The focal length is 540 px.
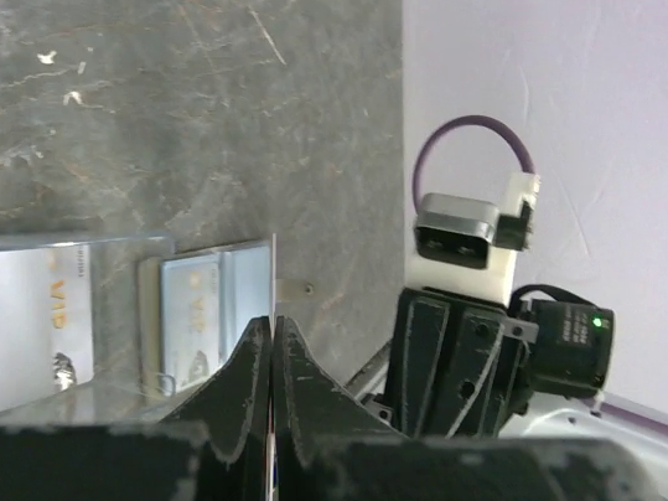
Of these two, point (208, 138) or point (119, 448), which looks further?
point (208, 138)

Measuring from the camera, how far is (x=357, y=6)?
2.094 ft

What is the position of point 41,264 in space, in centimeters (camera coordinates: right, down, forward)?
(-15.6, 0.7, 27.1)

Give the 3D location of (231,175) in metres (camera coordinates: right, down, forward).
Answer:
(-0.084, -0.061, 0.430)

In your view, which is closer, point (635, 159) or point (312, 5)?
point (312, 5)

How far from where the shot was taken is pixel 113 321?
32.6 cm

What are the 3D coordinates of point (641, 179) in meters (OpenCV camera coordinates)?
(0.388, -0.090, 0.723)

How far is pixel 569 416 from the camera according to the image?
425 mm

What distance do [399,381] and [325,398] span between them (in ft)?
0.80

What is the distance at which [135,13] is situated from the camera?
1.081 ft

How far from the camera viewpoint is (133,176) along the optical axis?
1.097 feet

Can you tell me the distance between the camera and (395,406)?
1.074 ft

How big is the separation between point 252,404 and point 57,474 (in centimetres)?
5.6

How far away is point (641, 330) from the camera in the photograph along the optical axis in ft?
2.51

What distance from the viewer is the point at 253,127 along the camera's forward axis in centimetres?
45.4

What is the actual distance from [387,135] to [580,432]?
457 mm

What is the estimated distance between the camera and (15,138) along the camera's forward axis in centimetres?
26.0

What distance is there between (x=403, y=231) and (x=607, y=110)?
1.007 feet

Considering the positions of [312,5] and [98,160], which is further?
[312,5]

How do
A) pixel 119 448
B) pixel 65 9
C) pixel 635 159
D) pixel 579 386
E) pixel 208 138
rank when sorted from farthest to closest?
pixel 635 159
pixel 208 138
pixel 579 386
pixel 65 9
pixel 119 448

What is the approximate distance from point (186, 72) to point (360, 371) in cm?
46.4

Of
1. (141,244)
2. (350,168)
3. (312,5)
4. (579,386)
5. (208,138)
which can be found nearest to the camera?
(141,244)

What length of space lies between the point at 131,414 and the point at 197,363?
6.1 cm
